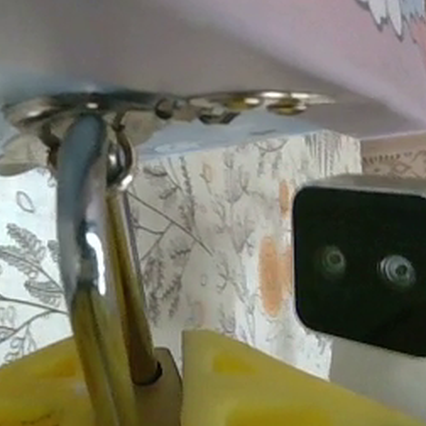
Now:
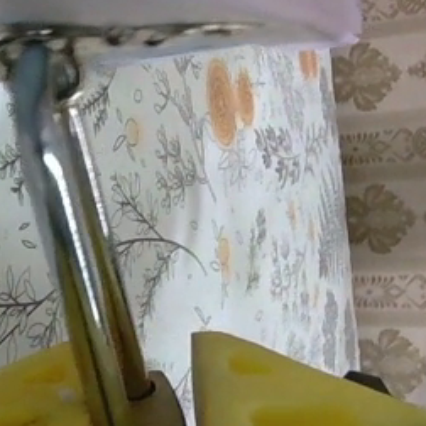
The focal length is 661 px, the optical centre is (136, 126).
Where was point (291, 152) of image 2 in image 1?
hidden
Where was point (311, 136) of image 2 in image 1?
hidden
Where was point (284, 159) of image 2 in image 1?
hidden
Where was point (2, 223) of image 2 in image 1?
hidden
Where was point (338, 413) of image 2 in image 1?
on the gripper
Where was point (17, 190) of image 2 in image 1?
hidden
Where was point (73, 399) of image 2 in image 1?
on the gripper
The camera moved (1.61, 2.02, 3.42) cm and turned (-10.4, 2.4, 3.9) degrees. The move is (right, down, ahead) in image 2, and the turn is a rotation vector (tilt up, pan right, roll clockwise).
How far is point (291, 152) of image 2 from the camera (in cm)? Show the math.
In image 1: hidden, so can't triangulate
Estimated depth ≈ 41.7 cm
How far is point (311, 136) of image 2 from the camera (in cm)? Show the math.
In image 1: hidden, so can't triangulate
Estimated depth ≈ 49.1 cm
